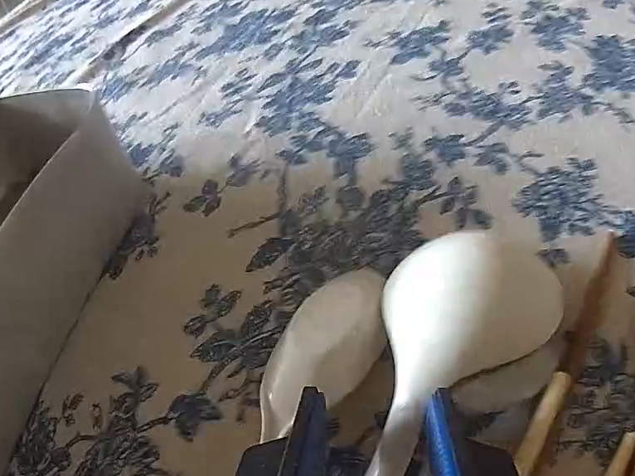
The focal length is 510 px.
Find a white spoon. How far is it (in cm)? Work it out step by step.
Location: (335, 340)
Edge pixels: (282, 333), (359, 384)
Size in pixels = √((359 − 282)² + (384 − 333)²) = 92 px
Real size ≈ 2.8 cm
Depth = focal length × real size / size in pixels = 510 × 2.8 / 92 = 15.5 cm
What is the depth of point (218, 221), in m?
0.197
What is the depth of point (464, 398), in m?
0.136
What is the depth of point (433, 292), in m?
0.142
